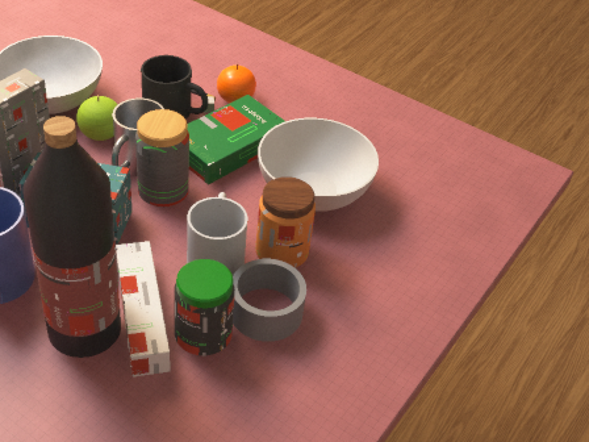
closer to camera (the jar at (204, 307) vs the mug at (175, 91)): The jar.
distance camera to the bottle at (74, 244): 0.849 m.
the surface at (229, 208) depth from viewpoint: 1.077 m.
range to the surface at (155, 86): 1.256 m.
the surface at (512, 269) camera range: 2.375 m.
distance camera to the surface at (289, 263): 1.097 m.
